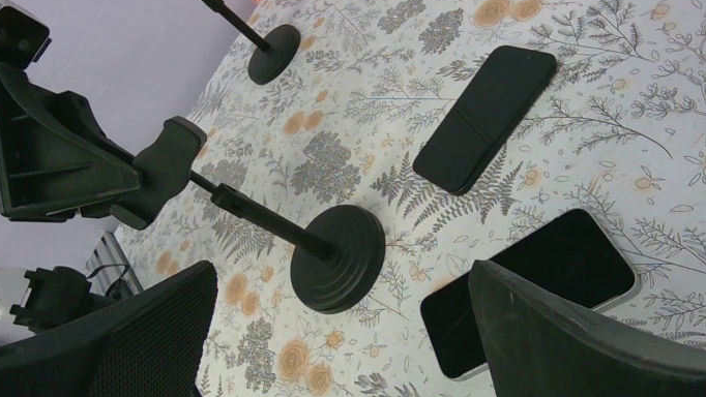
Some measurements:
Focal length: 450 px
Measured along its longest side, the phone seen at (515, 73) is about 15 cm.
